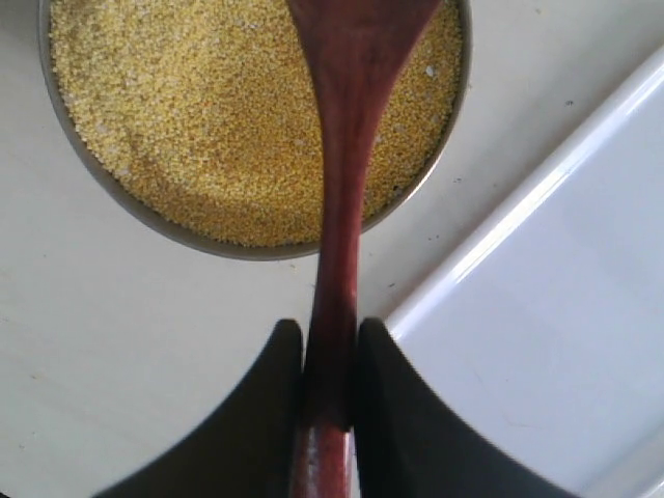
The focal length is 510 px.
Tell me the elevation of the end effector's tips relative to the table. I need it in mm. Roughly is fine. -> 152
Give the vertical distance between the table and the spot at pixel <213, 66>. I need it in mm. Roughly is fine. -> 52
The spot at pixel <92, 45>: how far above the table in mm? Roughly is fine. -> 66
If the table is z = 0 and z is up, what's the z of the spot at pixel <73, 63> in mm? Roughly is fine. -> 67
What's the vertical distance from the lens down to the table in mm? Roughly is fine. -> 260
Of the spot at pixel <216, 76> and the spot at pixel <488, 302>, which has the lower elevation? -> spot at pixel <488, 302>
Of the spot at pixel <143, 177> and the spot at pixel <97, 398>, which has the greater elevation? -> spot at pixel <143, 177>
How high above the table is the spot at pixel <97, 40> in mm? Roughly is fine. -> 66
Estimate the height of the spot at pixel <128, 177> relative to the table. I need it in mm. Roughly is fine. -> 59
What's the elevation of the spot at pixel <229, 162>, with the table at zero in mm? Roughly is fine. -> 59
